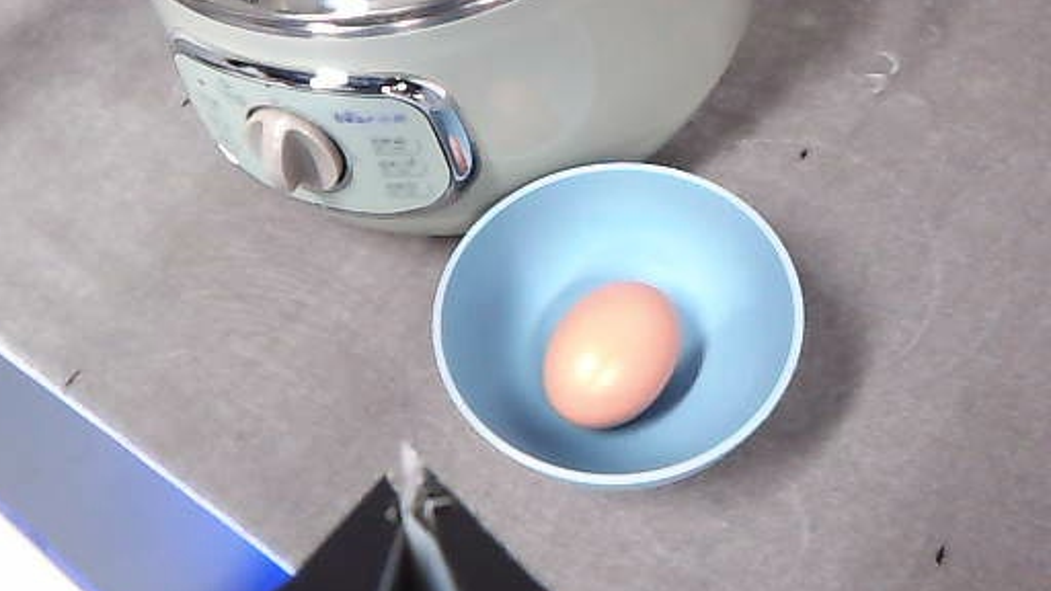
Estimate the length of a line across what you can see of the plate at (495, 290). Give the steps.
Actual span ~ 12.1 cm
Opposite edges: (432, 326), (803, 326)
Span in pixels = 803 - 432 = 371 px
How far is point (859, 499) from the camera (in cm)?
31.7
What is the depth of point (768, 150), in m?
0.390
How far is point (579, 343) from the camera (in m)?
0.326
